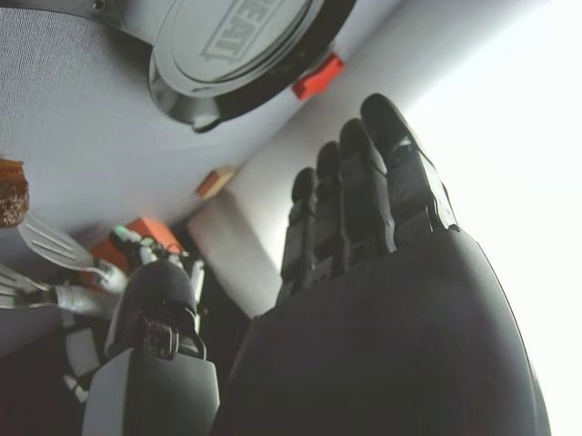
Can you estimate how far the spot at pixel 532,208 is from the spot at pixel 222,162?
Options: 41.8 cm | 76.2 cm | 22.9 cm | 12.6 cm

41.8 cm

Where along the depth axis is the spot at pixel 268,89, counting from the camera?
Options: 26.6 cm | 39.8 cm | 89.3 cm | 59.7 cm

26.6 cm

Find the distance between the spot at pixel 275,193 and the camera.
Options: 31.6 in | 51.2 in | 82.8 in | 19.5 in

19.5 in

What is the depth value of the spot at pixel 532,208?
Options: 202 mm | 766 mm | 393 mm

393 mm

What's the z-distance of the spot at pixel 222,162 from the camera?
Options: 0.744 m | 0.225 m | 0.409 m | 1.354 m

0.409 m

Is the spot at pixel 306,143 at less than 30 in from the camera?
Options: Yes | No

Yes

